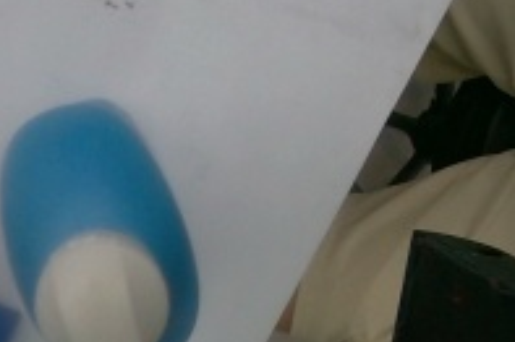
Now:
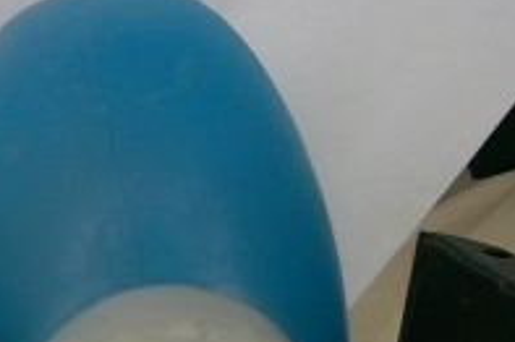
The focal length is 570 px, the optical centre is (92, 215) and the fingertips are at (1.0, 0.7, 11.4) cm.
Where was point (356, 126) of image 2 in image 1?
[272, 145]
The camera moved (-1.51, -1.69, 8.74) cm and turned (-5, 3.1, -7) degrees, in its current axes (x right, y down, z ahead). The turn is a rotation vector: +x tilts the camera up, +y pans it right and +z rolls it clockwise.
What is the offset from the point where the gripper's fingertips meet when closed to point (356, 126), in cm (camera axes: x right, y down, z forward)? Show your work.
In image 1: (272, 145)
Lens distortion: small
With the camera's turn undone = (272, 145) rotated by (5, -3.1, 7) degrees = (251, 116)
Parallax in x = 251 − 356 = -105 px
Pixels from centre = 251 − 92 = 159 px
Depth = (focal length × move right − pixels from centre × move ahead) ÷ parallax = (570 × (-1.51) − 159 × 8.74) ÷ (-105) = (-860.7 − 1389.66) ÷ (-105) = -2250.36 ÷ (-105) = 21.4 cm
Right of the camera = (x − centre x) × depth ÷ focal length = (356 − 92) × 21.4 ÷ 570 = 9.9 cm
Down from the camera = (y − centre y) × depth ÷ focal length = (126 − 215) × 21.4 ÷ 570 = -3.3 cm
Offset = (right, down, depth) − fingertips = (9.9, -3.3, 21.4) − (1.0, 0.7, 11.4) = (8.9, -4.0, 10.0) cm
Would the fingertips close on that exact spot? no
